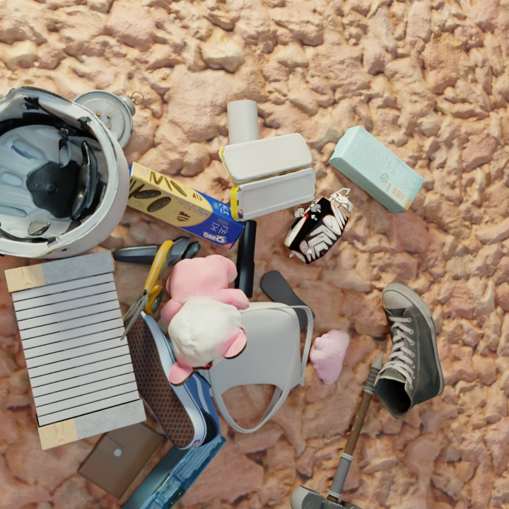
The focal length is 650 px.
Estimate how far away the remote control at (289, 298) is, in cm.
115.8
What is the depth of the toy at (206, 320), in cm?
99.6
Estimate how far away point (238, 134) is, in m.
1.089
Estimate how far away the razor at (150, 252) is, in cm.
106.4
